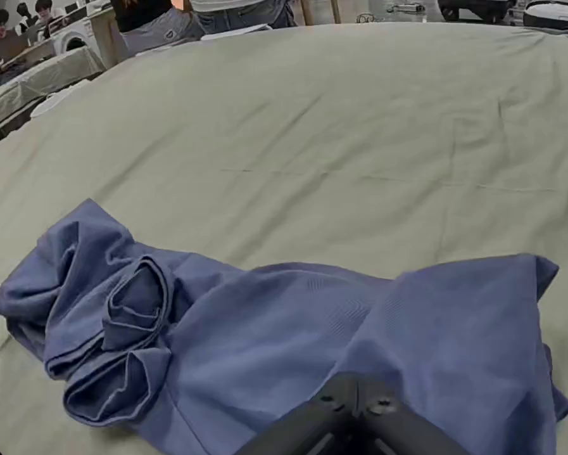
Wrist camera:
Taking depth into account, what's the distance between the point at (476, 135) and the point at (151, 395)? It's about 37.5 centimeters.
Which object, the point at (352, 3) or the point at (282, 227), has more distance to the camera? The point at (352, 3) is more distant.
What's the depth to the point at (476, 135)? 34.1 centimeters or so.
